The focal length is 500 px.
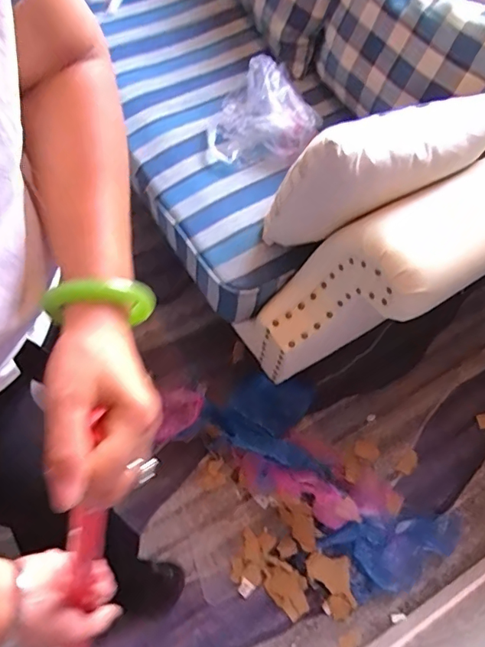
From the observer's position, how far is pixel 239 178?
1091 millimetres

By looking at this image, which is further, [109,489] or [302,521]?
[302,521]

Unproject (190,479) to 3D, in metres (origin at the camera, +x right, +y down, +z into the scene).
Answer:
(-0.127, 0.385, 1.226)

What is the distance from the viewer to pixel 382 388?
4.358ft

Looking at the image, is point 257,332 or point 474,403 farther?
point 474,403

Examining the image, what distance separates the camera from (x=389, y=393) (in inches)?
52.02

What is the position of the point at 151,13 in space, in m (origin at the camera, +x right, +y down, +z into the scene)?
(-0.253, -0.860, 1.382)

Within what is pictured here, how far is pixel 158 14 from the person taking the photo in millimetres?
1373

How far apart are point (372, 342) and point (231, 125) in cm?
71.3

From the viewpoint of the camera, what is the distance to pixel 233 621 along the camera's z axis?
3.624ft

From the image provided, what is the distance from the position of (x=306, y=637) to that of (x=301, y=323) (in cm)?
69.6

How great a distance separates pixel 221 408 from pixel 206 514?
0.829ft

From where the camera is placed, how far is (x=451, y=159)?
0.791 m

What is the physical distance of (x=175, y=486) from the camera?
1.160m

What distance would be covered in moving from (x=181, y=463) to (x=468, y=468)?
28.67 inches

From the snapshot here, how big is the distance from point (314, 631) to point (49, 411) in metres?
1.064

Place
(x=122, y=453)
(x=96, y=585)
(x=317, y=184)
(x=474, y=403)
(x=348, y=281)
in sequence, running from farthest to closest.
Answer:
(x=474, y=403) > (x=348, y=281) > (x=317, y=184) > (x=96, y=585) > (x=122, y=453)

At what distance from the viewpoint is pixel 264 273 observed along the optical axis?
999 millimetres

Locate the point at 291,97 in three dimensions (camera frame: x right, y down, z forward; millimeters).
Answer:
(108, -496, 1094)

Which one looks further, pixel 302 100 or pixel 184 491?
pixel 184 491

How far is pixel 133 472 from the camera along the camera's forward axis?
30.9 cm

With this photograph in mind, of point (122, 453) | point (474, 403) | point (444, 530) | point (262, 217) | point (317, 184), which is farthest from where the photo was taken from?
point (474, 403)

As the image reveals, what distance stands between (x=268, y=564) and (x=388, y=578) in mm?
271
